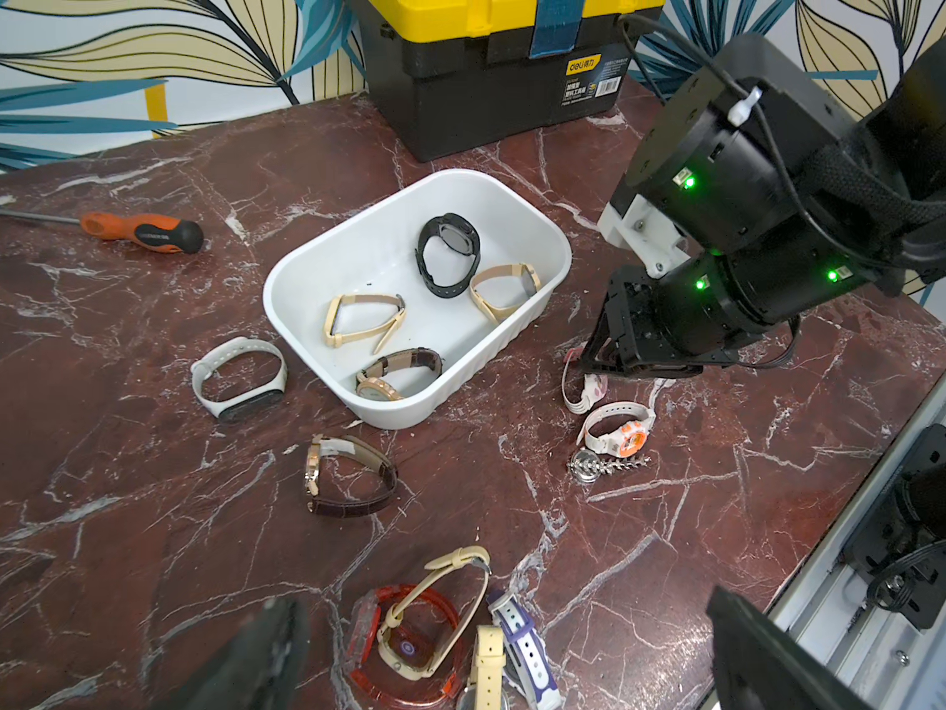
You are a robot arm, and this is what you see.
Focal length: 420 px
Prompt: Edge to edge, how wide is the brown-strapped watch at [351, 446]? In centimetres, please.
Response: roughly 6.4 centimetres

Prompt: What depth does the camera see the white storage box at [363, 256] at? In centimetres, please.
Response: roughly 39.2 centimetres

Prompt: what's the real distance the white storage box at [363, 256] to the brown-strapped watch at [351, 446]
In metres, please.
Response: roughly 0.172 metres

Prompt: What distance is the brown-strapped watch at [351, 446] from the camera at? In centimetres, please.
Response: roughly 31.8 centimetres

